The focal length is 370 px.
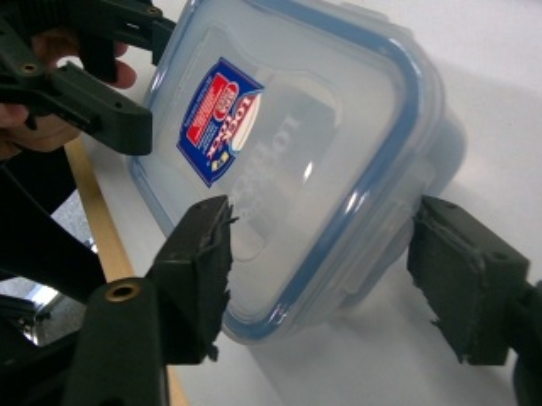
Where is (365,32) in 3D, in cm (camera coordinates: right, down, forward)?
(2.3, -4.1, 8.7)

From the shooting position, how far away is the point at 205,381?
152 millimetres

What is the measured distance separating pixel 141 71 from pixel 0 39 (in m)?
0.149

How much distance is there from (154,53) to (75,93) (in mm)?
62

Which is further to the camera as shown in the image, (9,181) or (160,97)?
(9,181)

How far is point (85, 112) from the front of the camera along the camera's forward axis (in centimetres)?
14.2

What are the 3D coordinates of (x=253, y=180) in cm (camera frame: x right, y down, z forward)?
(-0.5, -0.6, 10.1)

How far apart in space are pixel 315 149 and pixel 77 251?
1.512ft

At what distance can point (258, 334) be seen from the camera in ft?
0.297

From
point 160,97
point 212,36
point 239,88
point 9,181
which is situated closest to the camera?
point 239,88

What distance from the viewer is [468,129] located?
14.1 centimetres

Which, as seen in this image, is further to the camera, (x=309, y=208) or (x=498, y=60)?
(x=498, y=60)

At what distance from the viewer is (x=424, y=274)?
8.3cm

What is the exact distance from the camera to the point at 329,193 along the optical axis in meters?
0.084

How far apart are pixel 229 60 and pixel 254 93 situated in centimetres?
2.3

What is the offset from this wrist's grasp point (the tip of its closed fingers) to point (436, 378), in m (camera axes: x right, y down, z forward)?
(0.037, 0.048, 0.000)

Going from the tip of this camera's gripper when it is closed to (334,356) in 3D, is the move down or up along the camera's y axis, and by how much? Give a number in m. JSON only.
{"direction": "down", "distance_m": 0.048}

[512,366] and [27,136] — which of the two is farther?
[27,136]

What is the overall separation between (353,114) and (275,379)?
103 millimetres

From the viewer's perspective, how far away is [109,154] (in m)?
0.263

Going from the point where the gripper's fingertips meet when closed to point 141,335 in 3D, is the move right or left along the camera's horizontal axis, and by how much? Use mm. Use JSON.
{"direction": "left", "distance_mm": 33}

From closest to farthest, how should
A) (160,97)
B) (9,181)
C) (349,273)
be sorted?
(349,273) → (160,97) → (9,181)

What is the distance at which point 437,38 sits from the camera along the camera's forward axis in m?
0.167

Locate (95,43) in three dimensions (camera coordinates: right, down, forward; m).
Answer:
(-0.093, -0.085, 0.199)

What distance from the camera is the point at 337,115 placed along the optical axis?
0.088 m

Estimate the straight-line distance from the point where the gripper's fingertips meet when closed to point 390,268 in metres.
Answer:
0.040

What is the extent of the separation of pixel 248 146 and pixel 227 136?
11 mm
